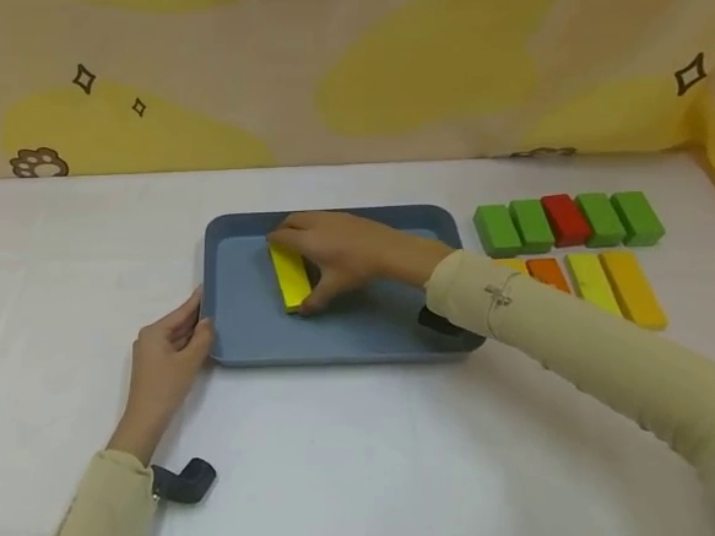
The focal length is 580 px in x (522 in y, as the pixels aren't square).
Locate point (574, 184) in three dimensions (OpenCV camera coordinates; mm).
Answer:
(241, -108, 713)

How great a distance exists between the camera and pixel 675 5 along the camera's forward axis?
56.8 cm

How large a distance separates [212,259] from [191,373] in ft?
0.506

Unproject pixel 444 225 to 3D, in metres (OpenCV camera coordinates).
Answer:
(0.090, -0.050, 0.642)

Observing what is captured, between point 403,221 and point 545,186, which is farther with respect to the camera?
point 545,186

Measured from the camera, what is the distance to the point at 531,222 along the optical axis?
0.675 m

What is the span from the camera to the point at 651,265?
69.0cm

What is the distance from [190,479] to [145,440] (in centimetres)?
5.9

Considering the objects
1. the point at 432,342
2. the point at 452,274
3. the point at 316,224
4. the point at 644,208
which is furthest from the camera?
the point at 644,208

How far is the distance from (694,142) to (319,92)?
432mm

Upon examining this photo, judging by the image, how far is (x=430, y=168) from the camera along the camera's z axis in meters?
0.735

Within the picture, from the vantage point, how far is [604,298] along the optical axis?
657mm

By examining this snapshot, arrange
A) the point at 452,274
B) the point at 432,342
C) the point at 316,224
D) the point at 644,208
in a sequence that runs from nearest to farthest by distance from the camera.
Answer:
the point at 452,274
the point at 316,224
the point at 432,342
the point at 644,208

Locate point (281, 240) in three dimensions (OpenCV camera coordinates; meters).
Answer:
(-0.076, -0.030, 0.586)

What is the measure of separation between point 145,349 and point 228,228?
0.593 ft

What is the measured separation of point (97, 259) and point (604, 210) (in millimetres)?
571

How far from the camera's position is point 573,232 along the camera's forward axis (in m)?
0.682

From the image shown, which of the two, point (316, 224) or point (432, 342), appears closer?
point (316, 224)

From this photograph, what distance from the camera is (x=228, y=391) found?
580mm

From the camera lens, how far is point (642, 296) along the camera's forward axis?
65.7 cm

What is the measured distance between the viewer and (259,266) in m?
0.638

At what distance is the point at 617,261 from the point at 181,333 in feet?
1.498
